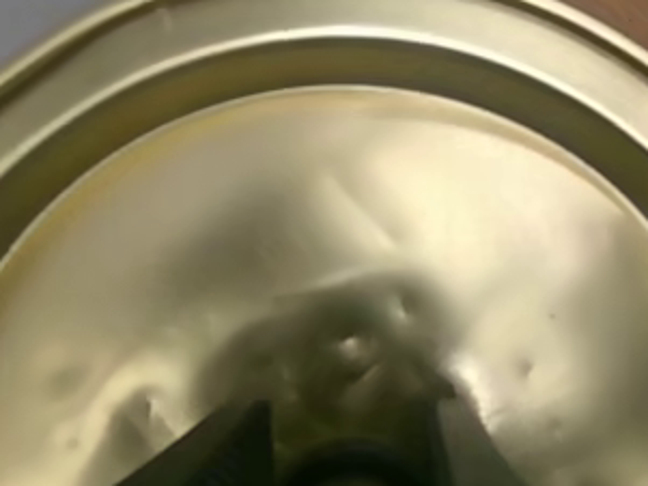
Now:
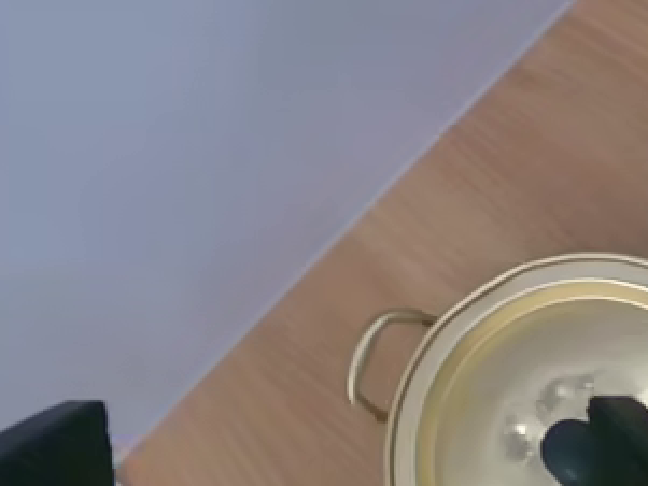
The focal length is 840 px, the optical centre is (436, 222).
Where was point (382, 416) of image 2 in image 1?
hidden
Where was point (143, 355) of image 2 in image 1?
hidden
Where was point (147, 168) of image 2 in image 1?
hidden
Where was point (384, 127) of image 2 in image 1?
hidden
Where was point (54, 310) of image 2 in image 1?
out of view
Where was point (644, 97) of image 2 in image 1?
out of view
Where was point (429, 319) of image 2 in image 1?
hidden
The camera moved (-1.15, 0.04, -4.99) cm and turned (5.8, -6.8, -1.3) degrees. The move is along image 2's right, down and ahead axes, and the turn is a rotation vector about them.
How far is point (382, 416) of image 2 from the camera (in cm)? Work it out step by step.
Match in image 1: hidden, so can't triangulate
Depth ≈ 37.4 cm
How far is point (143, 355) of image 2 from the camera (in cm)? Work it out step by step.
Match in image 1: hidden, so can't triangulate
Depth ≈ 44.3 cm
